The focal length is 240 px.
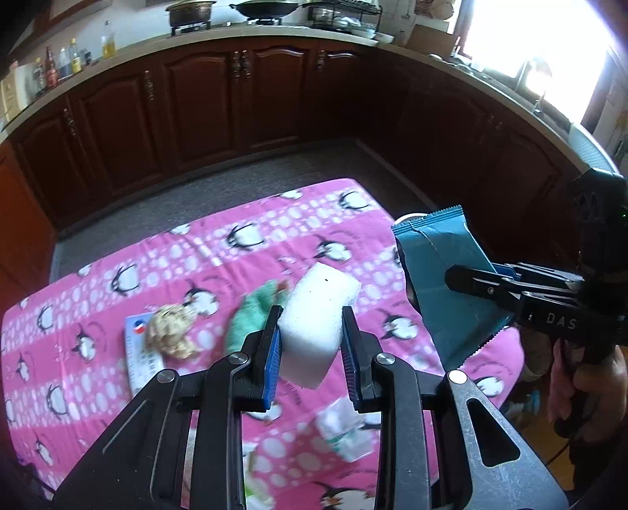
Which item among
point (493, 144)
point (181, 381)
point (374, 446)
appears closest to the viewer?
point (181, 381)

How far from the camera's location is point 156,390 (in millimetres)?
56

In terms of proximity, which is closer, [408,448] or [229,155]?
[408,448]

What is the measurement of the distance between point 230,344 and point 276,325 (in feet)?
0.480

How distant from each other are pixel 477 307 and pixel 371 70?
1527 mm

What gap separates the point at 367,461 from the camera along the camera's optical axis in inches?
6.55

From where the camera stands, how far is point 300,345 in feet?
0.326

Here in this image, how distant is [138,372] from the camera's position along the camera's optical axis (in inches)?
7.43

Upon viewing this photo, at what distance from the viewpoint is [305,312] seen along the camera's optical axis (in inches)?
4.22

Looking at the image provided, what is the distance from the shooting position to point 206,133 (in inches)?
39.42

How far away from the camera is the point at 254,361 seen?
3.14 inches

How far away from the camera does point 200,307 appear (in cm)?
26.7

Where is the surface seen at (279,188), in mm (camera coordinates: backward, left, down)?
(-1225, 164, -360)

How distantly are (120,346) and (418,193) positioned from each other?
4.820ft

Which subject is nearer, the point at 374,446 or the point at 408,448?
the point at 408,448

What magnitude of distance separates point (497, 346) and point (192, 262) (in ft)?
1.407

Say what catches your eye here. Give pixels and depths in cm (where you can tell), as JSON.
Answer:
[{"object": "white foam block", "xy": [320, 314], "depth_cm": 10.9}, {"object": "white card", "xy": [139, 360], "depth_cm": 19.7}, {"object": "green fuzzy cloth", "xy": [251, 314], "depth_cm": 23.8}, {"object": "pink penguin tablecloth", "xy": [98, 372]}, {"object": "crumpled yellowish wad", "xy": [172, 334], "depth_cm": 20.7}, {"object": "green-white packet", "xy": [345, 427], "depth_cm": 18.2}]

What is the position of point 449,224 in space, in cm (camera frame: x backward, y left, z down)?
(-16.2, -10.6, -2.4)
